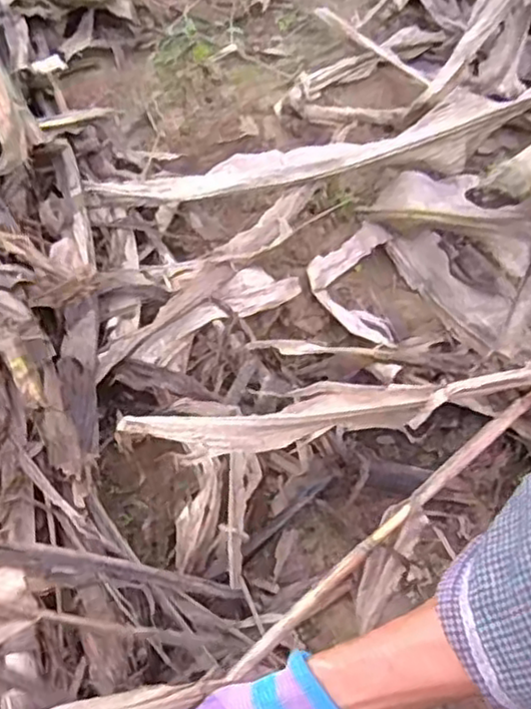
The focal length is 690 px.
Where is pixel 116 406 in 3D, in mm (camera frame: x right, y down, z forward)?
(-163, 58, 747)

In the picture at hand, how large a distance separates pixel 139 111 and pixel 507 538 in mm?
788

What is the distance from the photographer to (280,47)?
3.440 feet

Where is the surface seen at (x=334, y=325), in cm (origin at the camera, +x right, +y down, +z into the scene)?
(7.5, -3.0, 77.5)

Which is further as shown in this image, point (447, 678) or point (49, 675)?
point (49, 675)

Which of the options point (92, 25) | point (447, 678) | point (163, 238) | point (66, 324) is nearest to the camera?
point (447, 678)

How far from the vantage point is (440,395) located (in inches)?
20.77

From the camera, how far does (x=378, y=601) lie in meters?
0.514

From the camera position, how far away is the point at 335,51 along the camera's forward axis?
1050 millimetres

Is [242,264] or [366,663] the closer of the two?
[366,663]

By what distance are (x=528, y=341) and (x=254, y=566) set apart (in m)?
0.370

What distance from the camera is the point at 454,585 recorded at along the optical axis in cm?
35.7

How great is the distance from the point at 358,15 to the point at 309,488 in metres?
0.779

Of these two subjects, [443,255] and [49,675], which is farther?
[443,255]

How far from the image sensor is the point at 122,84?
0.993 meters

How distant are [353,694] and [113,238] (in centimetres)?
57.8

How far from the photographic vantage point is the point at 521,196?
26.09 inches

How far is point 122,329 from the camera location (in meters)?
0.719

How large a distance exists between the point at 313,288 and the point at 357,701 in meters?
0.494

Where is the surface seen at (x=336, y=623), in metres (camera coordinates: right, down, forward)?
(0.067, 0.256, 0.641)

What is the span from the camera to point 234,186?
81.4cm

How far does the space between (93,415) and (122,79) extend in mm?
562

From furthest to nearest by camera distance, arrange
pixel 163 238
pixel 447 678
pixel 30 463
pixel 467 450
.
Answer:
pixel 163 238 → pixel 30 463 → pixel 467 450 → pixel 447 678
